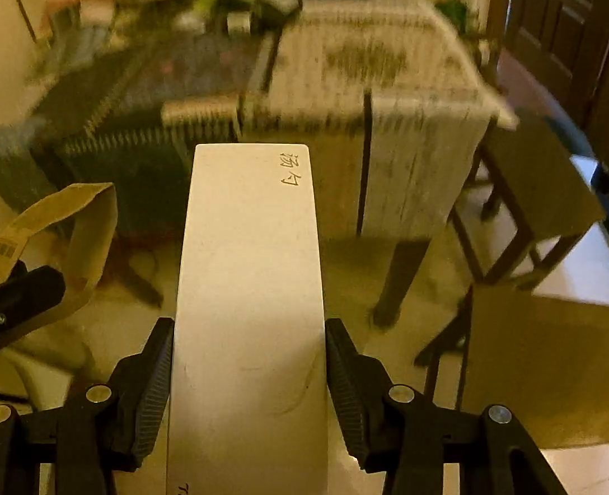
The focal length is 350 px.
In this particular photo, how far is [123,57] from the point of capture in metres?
0.406

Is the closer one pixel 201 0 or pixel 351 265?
pixel 201 0

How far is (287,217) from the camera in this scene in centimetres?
11.8

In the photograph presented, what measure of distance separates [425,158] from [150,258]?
2.937 feet

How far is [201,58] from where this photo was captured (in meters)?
0.360

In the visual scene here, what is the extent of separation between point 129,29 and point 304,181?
1.906 ft

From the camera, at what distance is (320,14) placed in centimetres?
39.3

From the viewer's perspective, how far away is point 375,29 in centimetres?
35.4

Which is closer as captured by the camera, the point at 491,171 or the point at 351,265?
the point at 491,171

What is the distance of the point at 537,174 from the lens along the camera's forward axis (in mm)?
536

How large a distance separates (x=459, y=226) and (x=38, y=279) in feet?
2.996

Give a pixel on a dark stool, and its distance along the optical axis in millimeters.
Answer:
(530, 186), 527 millimeters

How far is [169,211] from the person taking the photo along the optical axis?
42.2 centimetres

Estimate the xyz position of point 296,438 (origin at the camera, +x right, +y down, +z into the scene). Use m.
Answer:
(0.000, 0.055, 0.088)

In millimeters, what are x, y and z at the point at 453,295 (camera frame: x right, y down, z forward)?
(413, 131, 876)

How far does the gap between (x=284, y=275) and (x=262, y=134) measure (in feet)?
0.755

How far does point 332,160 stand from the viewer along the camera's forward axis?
33.0cm

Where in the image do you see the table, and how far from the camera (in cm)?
(366, 57), 31.7 cm

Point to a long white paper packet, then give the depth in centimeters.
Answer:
[249, 321], 9.5 centimeters

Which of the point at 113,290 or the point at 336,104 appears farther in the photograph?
the point at 113,290
